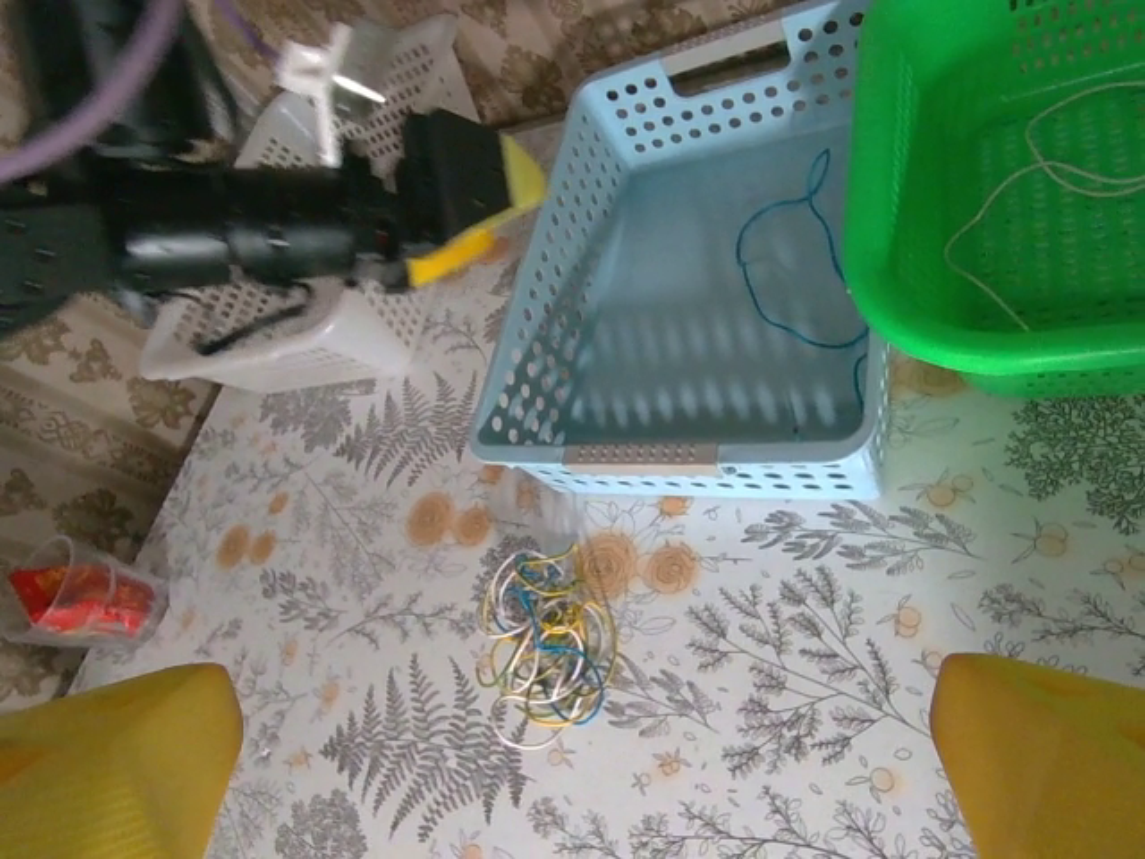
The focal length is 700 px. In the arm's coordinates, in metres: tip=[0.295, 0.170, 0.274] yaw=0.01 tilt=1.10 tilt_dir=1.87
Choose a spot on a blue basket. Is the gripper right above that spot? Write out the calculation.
Blue basket: pixel (662, 362)
Where the gripper would land: (895, 817)
Error right in the image ~ -0.074 m
Error up in the image ~ 0.258 m
Image right, in the arm's axes = (cos(yaw), sin(yaw)) = (cos(0.01), sin(0.01)) = (1.000, 0.010)
Image up, in the arm's axes = (-sin(yaw), cos(yaw)) = (-0.010, 1.000)
Move = error right * image right + error up * image up = -0.074 * (1.000, 0.010) + 0.258 * (-0.010, 1.000) = (-0.077, 0.257) m
New position = tip + move = (0.295, 0.170) + (-0.077, 0.257) = (0.218, 0.427) m
Distance to move = sqrt((-0.077)**2 + 0.257**2) = 0.268 m
Lined up (within 0.02 m)? 0.268 >= 0.02, so no
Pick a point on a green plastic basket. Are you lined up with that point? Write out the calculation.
Green plastic basket: pixel (956, 76)
Where the gripper would land: (895, 817)
Error right in the image ~ 0.132 m
Error up in the image ~ 0.357 m
Image right, in the arm's axes = (cos(yaw), sin(yaw)) = (cos(0.01), sin(0.01)) = (1.000, 0.010)
Image up, in the arm's axes = (-sin(yaw), cos(yaw)) = (-0.010, 1.000)
Move = error right * image right + error up * image up = 0.132 * (1.000, 0.010) + 0.357 * (-0.010, 1.000) = (0.128, 0.358) m
New position = tip + move = (0.295, 0.170) + (0.128, 0.358) = (0.423, 0.528) m
Distance to move = sqrt(0.128**2 + 0.358**2) = 0.380 m
Lined up (within 0.02 m)? 0.380 >= 0.02, so no
